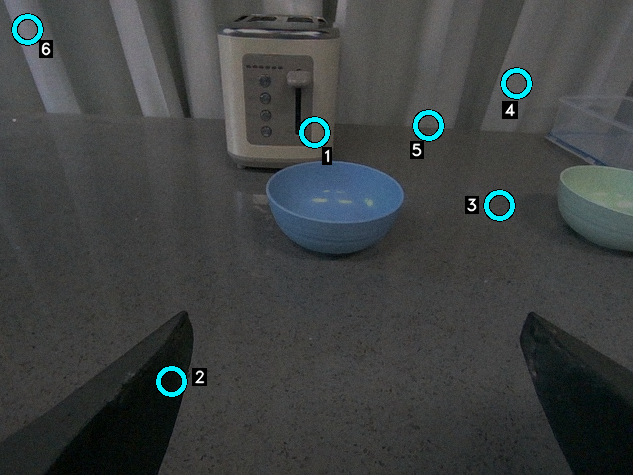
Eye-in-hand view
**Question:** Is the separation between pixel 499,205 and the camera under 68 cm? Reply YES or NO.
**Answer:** YES.

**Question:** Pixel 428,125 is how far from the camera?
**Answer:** About 77.0 cm.

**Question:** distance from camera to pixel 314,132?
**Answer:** About 51.8 cm.

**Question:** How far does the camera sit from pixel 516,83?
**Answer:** About 72.3 cm.

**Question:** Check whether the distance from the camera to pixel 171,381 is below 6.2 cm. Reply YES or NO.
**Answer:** NO.

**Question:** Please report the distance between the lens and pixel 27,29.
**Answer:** About 66.8 cm.

